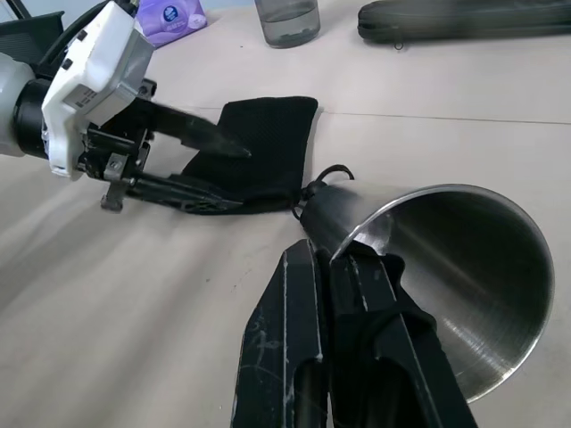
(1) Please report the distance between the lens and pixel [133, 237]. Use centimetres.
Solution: 25.5 centimetres
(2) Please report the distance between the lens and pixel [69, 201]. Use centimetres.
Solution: 31.5 centimetres
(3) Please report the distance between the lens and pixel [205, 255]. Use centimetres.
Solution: 22.6 centimetres
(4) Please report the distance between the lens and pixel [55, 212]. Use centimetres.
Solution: 30.8 centimetres
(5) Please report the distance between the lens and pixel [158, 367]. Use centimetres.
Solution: 18.1 centimetres
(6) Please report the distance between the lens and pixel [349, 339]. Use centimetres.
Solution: 6.2 centimetres
